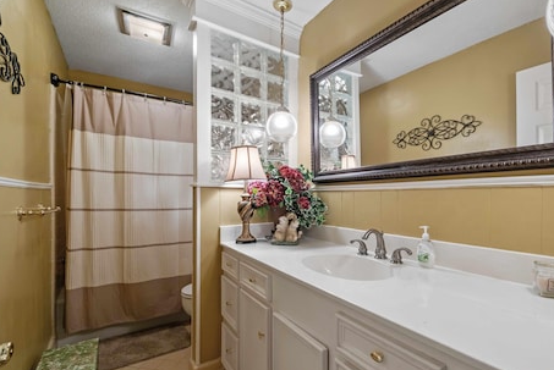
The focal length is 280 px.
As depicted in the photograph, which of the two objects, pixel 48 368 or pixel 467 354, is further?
pixel 48 368

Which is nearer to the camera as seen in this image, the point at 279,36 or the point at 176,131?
the point at 279,36

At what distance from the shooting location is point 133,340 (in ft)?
7.59

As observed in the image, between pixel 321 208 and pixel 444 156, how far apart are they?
2.59 feet

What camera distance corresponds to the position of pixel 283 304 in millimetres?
1041

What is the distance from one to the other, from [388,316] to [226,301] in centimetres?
119

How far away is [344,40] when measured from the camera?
165 cm

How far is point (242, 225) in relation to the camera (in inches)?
68.2

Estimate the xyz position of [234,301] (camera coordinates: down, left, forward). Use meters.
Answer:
(0.61, 0.21, 1.48)

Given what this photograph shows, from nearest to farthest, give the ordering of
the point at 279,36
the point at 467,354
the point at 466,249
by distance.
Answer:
the point at 467,354 → the point at 466,249 → the point at 279,36

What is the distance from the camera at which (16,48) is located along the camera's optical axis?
4.83ft

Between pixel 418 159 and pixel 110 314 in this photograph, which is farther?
pixel 110 314

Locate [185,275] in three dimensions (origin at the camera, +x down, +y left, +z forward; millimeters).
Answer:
(824, 791, 2616)

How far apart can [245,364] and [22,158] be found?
1.44 m

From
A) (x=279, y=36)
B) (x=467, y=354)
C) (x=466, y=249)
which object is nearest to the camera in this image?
(x=467, y=354)

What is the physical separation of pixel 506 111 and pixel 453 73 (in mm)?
271

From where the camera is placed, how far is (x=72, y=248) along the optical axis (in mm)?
2269

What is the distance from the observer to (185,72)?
2.86 m

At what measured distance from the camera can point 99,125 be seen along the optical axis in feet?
7.92

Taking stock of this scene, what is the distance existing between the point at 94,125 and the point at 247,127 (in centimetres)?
131

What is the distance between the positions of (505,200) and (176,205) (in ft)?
7.94

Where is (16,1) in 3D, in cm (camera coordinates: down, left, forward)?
(-81, 114, 148)

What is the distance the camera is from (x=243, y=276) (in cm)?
138
